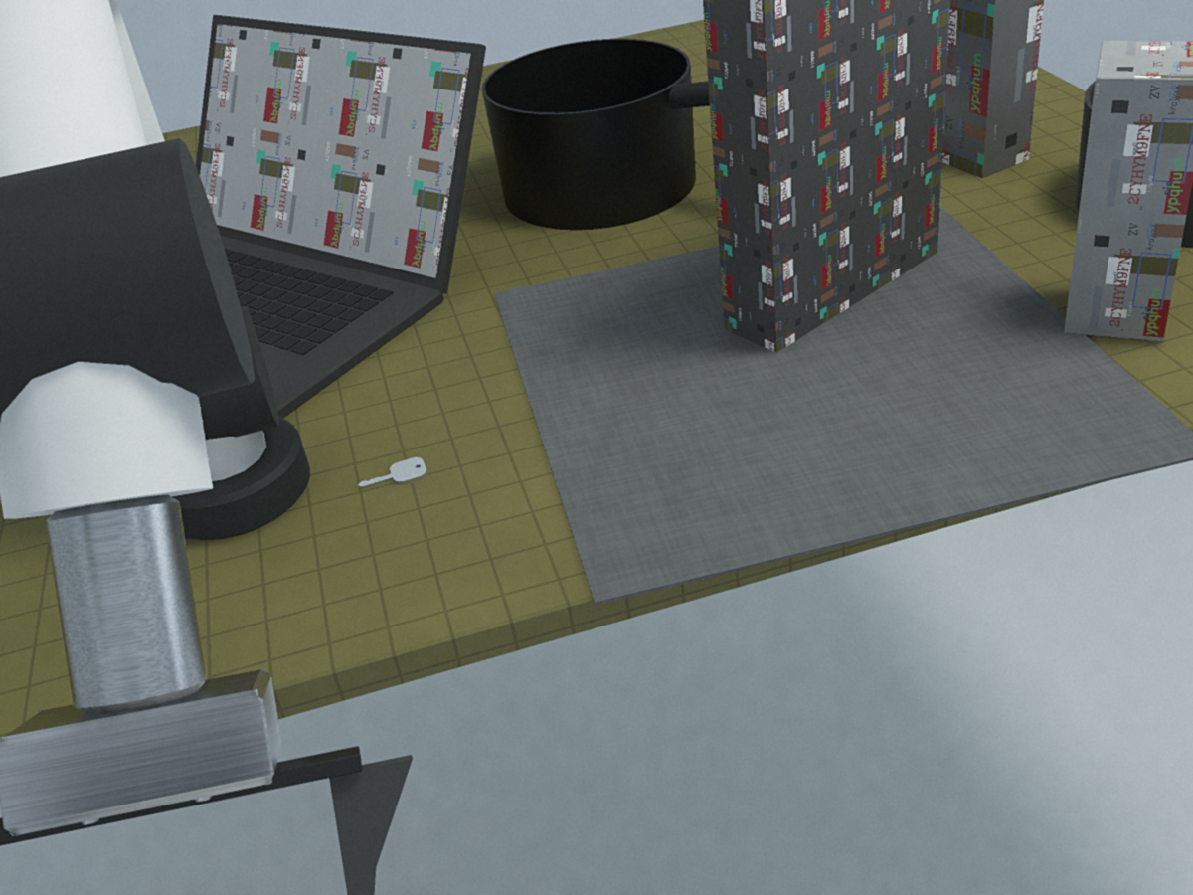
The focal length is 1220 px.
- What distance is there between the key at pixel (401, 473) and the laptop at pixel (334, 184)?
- roughly 38.1 cm
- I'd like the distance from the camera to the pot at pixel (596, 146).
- 109.9 cm.
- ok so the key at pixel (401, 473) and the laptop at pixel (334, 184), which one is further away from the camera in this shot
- The laptop lies farther out.
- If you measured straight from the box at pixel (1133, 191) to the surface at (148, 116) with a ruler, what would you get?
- It comes to 63.8 cm.
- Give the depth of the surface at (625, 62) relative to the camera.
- About 124.2 cm.
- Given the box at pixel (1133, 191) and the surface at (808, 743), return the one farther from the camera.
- I think the surface at (808, 743).
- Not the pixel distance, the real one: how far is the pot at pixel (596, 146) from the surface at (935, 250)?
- approx 31.2 cm
